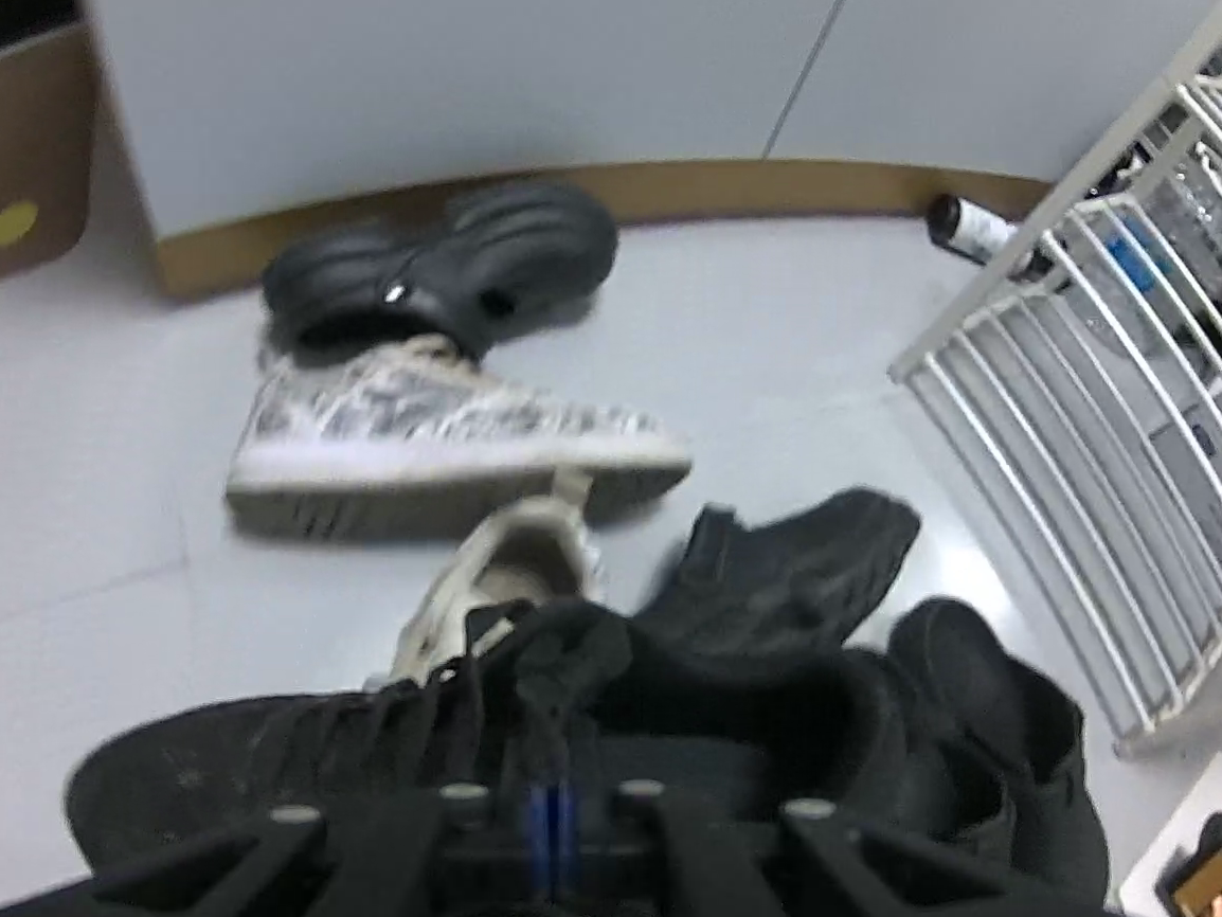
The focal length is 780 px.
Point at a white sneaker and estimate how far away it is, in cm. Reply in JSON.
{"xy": [403, 439], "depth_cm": 43.9}
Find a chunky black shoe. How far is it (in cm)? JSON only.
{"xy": [509, 253], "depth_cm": 50.4}
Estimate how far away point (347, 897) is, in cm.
7.6
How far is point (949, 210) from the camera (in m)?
0.684
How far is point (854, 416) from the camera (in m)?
0.624
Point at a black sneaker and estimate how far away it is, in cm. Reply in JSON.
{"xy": [798, 582], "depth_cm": 45.0}
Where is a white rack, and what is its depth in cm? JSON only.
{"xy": [1181, 521], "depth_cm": 65.3}
